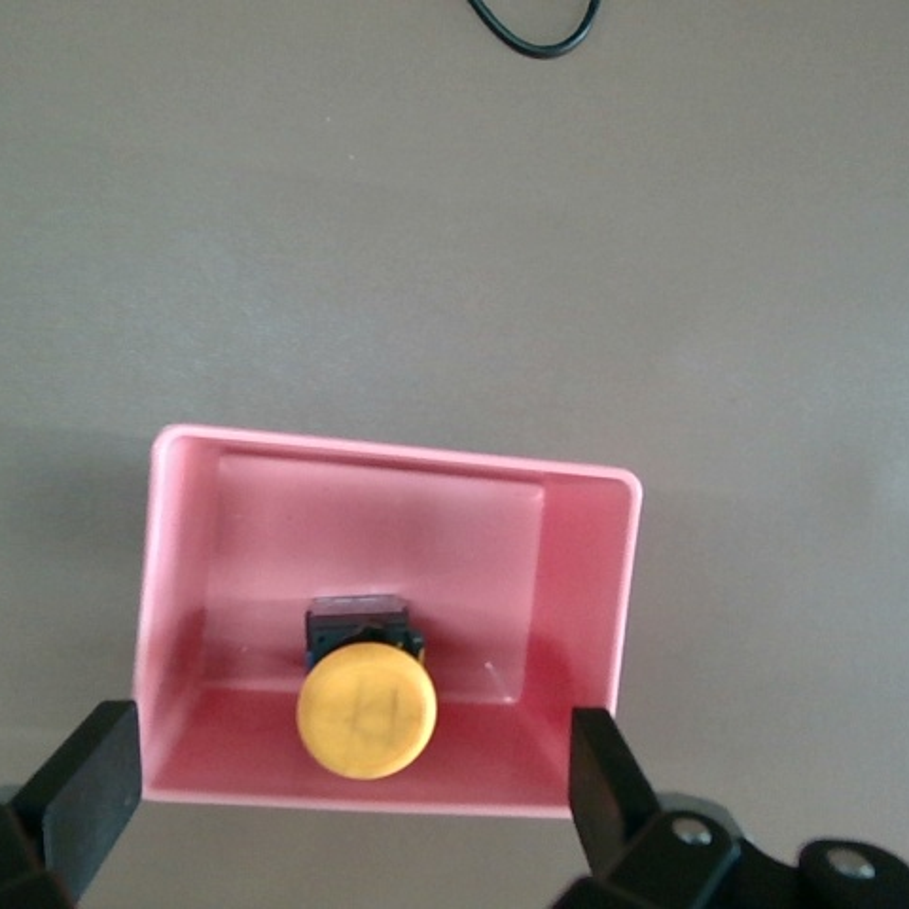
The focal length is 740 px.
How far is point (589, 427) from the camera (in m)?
0.292
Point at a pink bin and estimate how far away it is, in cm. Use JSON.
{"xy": [508, 550], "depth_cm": 29.0}
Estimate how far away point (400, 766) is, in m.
0.207
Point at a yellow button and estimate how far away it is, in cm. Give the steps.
Pixel: (370, 705)
Opposite edges: (298, 711), (436, 711)
Apparent span = 436 - 298 = 138 px
True span: about 3.9 cm
Depth = focal length * true span / apparent span = 740 * 3.9 / 138 = 20.9 cm
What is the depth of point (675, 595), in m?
0.300
